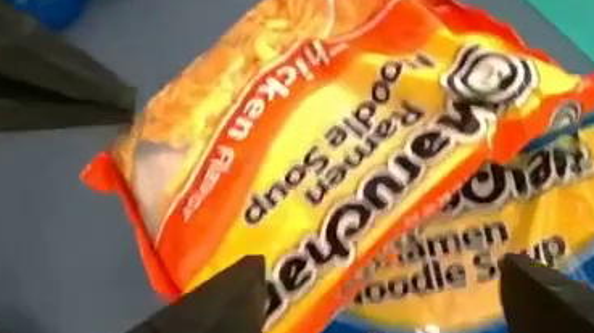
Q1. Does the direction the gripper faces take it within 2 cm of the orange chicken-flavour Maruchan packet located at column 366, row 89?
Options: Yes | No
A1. No

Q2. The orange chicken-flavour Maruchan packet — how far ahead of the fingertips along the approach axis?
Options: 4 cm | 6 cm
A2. 4 cm

